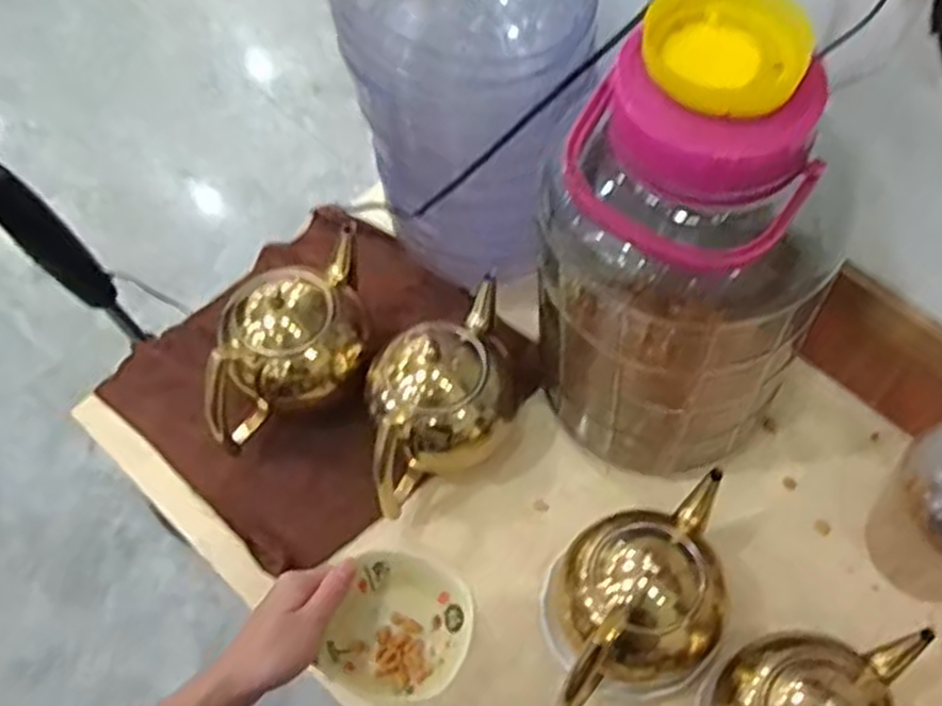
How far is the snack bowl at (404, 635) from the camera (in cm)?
56.4
